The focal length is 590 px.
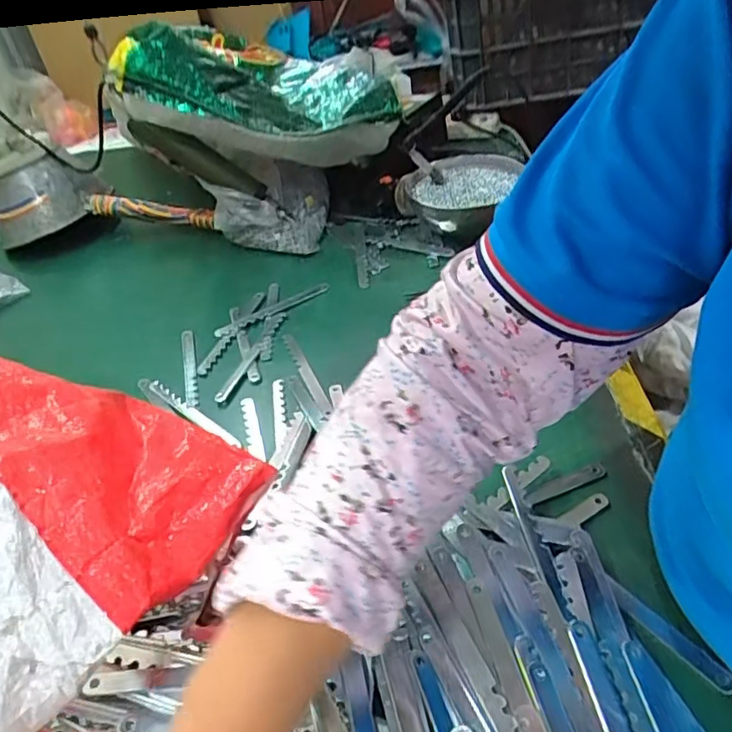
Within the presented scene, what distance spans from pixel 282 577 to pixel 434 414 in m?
0.11

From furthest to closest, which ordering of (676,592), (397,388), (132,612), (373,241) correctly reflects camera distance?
(373,241)
(676,592)
(132,612)
(397,388)

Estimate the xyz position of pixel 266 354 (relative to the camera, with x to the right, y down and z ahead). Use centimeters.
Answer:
(-10.7, -1.2, 62.9)

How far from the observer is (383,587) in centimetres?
28.0

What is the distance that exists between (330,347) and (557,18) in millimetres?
400

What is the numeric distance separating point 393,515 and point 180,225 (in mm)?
624

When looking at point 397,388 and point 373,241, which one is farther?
point 373,241

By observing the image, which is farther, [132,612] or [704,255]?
[132,612]

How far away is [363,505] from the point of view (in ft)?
0.94

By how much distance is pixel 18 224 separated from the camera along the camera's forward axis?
0.77 meters

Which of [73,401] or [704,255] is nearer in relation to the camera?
[704,255]

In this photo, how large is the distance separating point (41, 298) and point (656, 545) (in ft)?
2.33

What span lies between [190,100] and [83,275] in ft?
0.99

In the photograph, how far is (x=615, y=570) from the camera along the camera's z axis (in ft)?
1.31

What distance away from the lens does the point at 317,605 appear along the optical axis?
0.26 meters

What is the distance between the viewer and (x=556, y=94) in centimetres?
89.0

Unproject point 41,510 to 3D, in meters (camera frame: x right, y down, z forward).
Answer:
(-0.188, 0.084, 0.341)

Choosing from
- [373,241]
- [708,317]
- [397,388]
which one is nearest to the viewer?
[708,317]

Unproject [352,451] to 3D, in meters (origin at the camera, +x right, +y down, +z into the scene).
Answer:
(-0.007, 0.043, 0.296)

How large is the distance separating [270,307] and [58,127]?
0.62m

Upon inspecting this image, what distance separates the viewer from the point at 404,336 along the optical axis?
1.037ft

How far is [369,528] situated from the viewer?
0.930ft

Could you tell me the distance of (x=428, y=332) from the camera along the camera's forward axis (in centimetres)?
30.8
